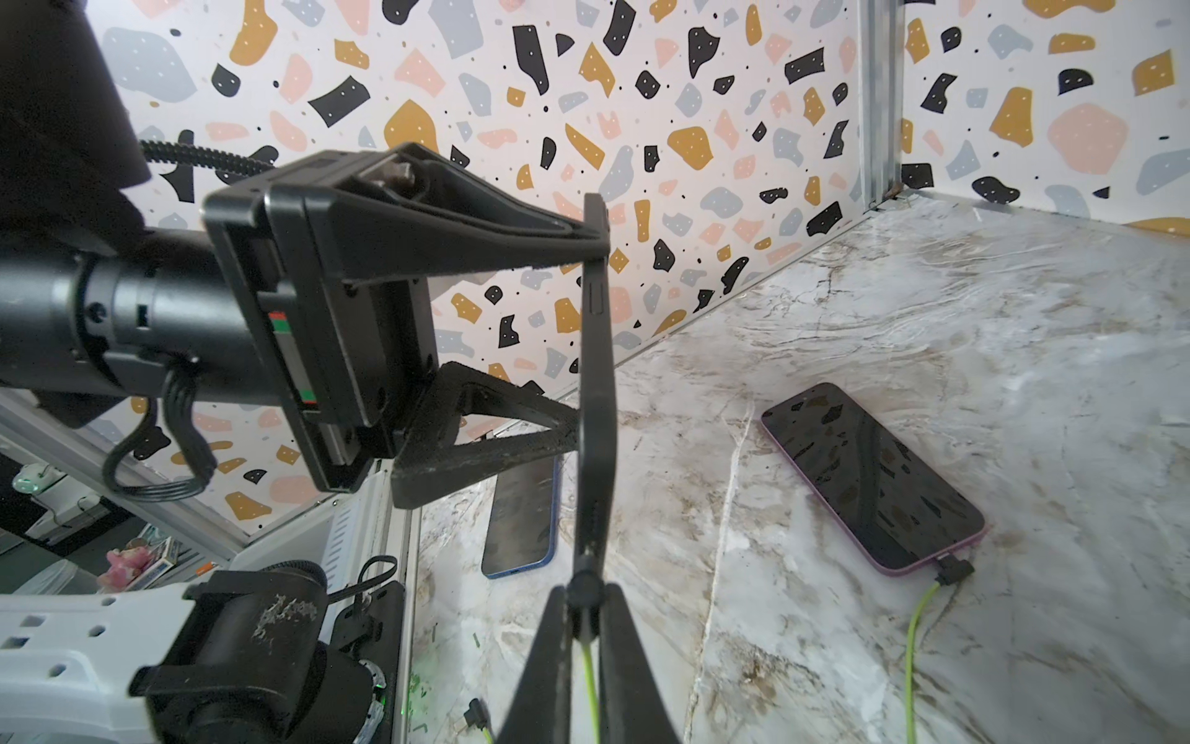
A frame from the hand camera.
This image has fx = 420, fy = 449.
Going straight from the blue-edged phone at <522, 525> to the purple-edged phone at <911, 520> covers 30 cm.
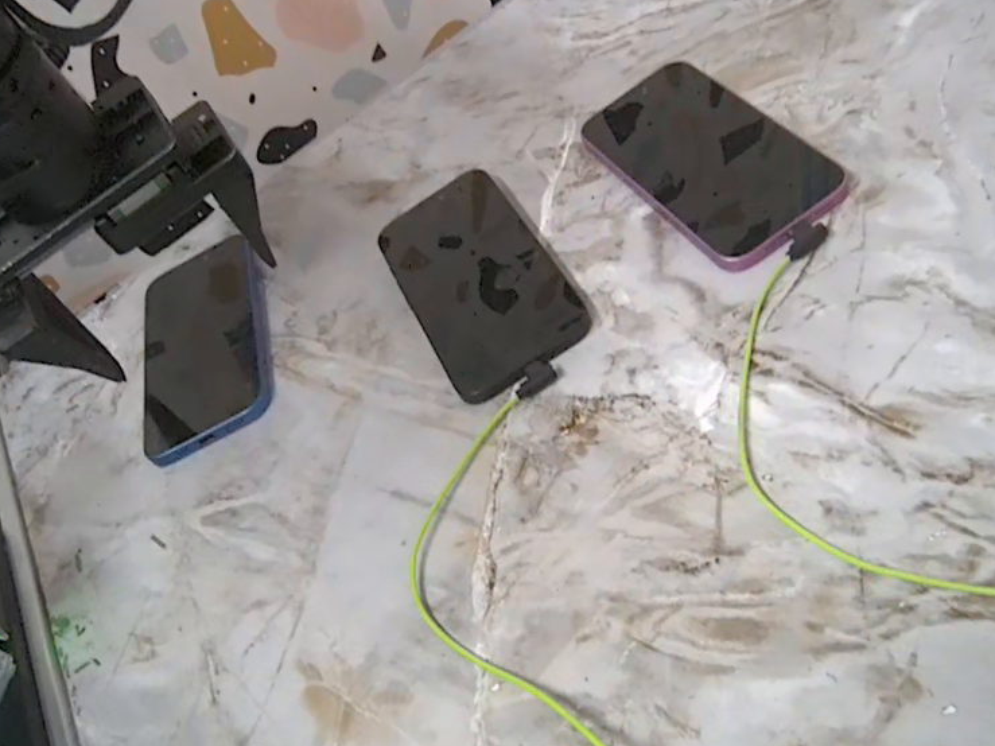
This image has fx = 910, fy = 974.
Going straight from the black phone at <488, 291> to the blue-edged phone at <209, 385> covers 16 cm.
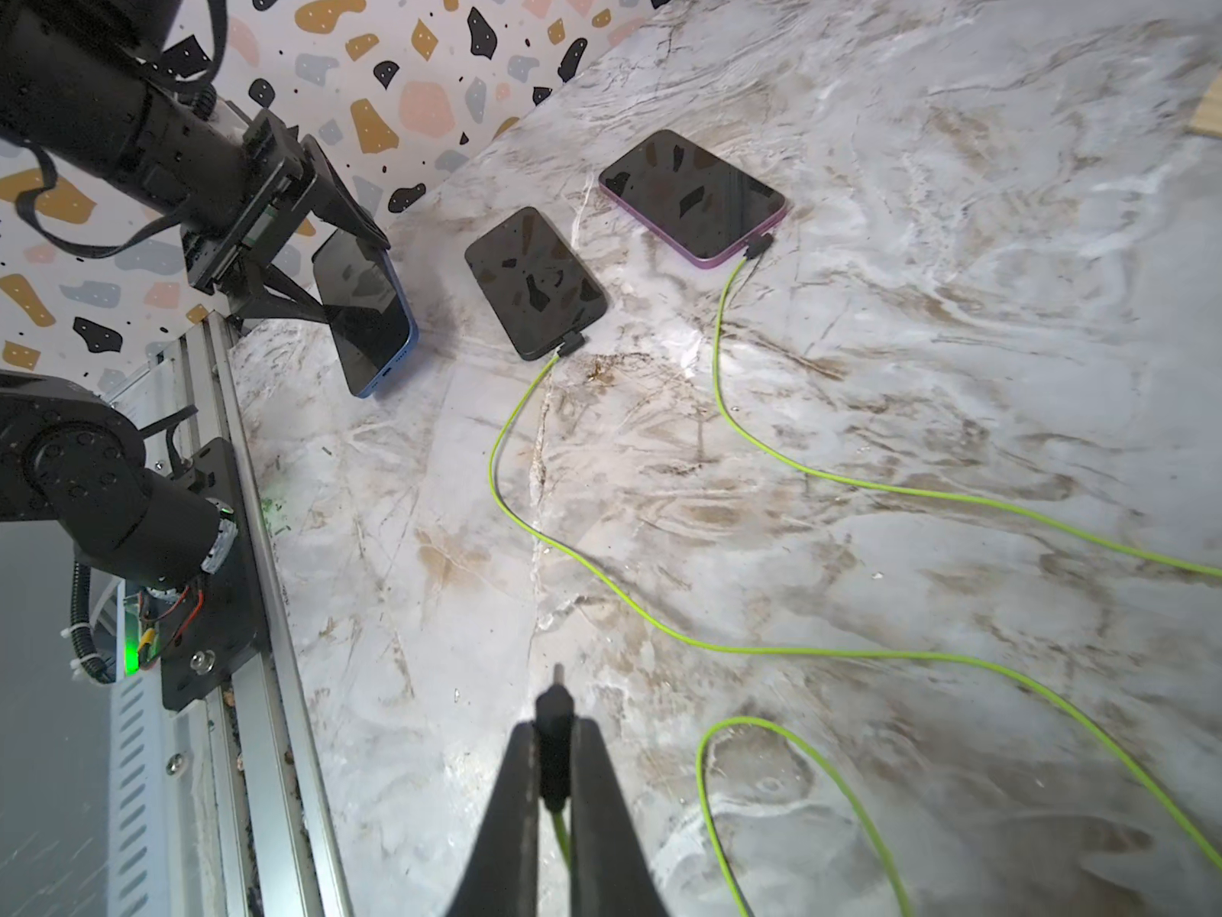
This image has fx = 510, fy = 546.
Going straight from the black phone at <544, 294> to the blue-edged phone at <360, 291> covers 15 cm.
